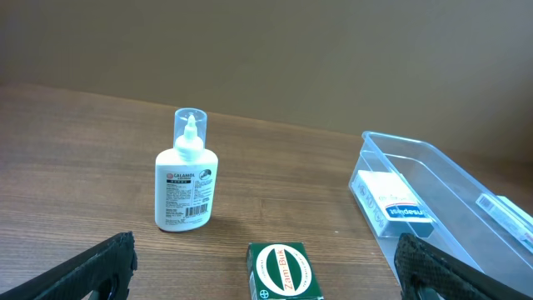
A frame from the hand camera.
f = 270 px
To aim at the green box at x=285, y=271, where should the TCP go, across and up or down? [mm]
Answer: 18mm to the right / 149mm down
Compute the lateral displacement of the container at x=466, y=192 from the center of the fingertips. [mm]
Answer: 281mm to the right
distance from camera to the bottle? [mm]
Answer: roughly 273mm
Should you shift left or right to be lined up with the bottle?
Answer: left
